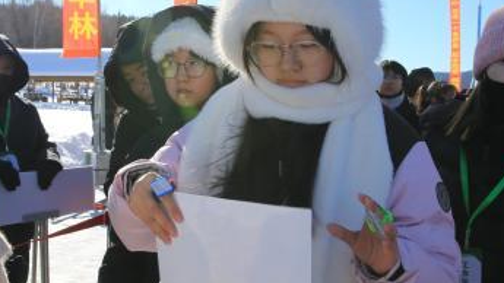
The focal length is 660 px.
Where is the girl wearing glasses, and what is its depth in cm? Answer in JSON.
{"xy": [310, 139], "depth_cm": 119.7}
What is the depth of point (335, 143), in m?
1.159
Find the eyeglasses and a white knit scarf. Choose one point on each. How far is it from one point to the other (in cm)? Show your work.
Eyeglasses: pixel (279, 50), depth ≈ 120.8 cm
White knit scarf: pixel (336, 165), depth ≈ 114.4 cm
Offset across the image ≈ 23.0 cm
Depth offset = 120.8 - 114.4 = 6.4 cm
Distance = √(offset across the image² + depth offset²) = √(23.0² + 6.4²) = 23.9 cm
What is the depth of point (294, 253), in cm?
99.4
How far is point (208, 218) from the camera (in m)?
1.067
